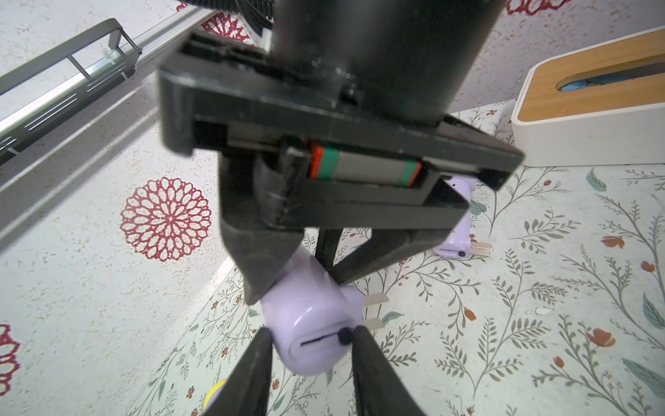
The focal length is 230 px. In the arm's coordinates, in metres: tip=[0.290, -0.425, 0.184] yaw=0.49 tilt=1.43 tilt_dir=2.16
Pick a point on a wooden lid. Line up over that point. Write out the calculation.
Wooden lid: pixel (590, 97)
Spot straight below the gripper: (317, 337)
Gap right in the picture ≈ 0.247 m
Gap up in the picture ≈ 0.198 m
Picture right, in the arm's axes = (cos(yaw), sin(yaw)) = (cos(0.49), sin(0.49)) = (0.882, 0.471)
Picture up, in the arm's axes = (-sin(yaw), cos(yaw)) = (-0.471, 0.882)
Move = gap right × picture right + gap up × picture up = 0.247 × (0.882, 0.471) + 0.198 × (-0.471, 0.882) = (0.125, 0.291) m
Target = tip + move = (0.290, -0.425) + (0.125, 0.291) = (0.415, -0.134) m
Distance to move = √(0.125² + 0.291²) = 0.317 m
Lined up before the move (within 0.02 m)? 0.317 ≥ 0.02, so no
